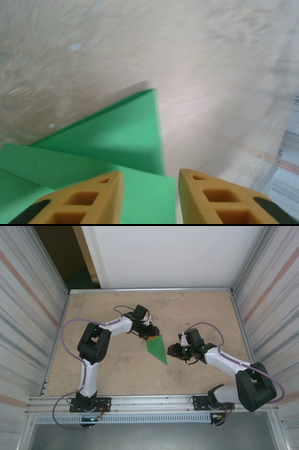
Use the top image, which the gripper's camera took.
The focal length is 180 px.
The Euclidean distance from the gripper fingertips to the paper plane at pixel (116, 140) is 1 in.
